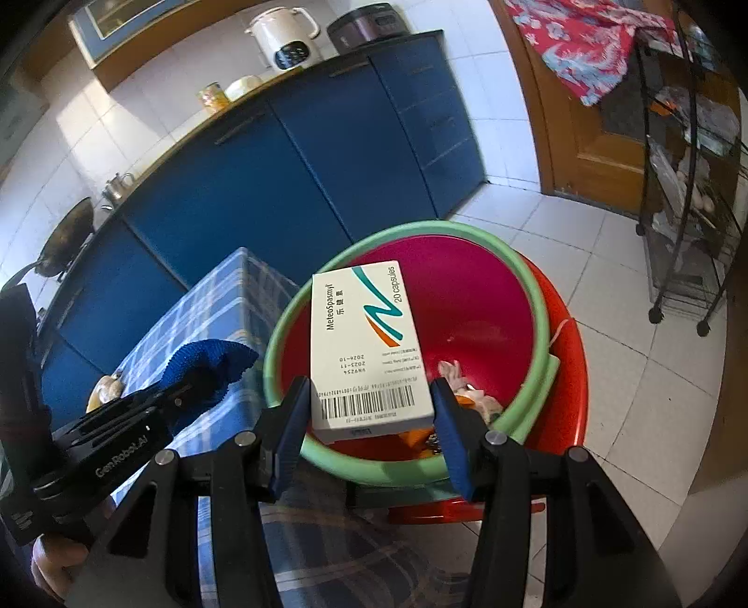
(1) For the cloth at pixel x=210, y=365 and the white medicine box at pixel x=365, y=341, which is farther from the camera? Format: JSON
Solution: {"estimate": "cloth"}
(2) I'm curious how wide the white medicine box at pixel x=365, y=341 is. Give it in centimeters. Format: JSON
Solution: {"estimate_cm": 4.9}
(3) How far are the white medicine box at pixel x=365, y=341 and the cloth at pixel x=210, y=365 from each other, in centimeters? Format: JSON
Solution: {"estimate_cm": 11.0}
